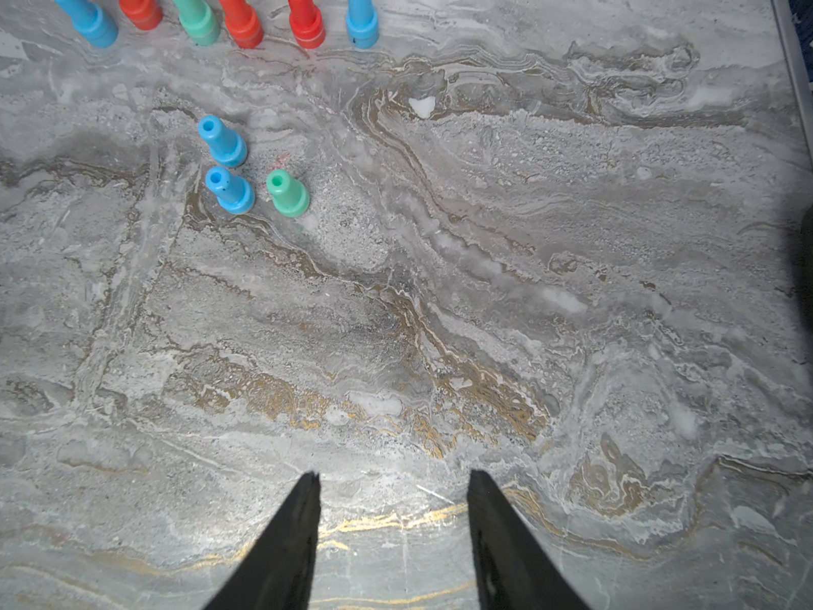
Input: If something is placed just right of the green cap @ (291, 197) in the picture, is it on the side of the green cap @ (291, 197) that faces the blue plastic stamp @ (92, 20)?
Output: no
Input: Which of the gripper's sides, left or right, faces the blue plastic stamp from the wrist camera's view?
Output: left
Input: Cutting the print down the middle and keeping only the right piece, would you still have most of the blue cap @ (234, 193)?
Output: no
